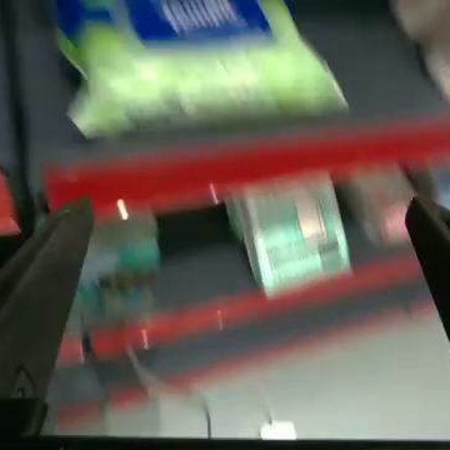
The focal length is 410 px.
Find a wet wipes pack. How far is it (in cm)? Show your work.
Location: (183, 61)
Endpoints: (78, 67), (305, 44)
Apparent size = sqrt((305 - 78)^2 + (67 - 44)^2) = 228 px
Actual size: about 16.1 cm
Distance = focal length * actual size / apparent size = 410 * 16.1 / 228 = 29.0 cm
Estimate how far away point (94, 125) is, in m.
0.262
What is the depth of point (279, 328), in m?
0.792
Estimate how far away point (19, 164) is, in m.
0.261
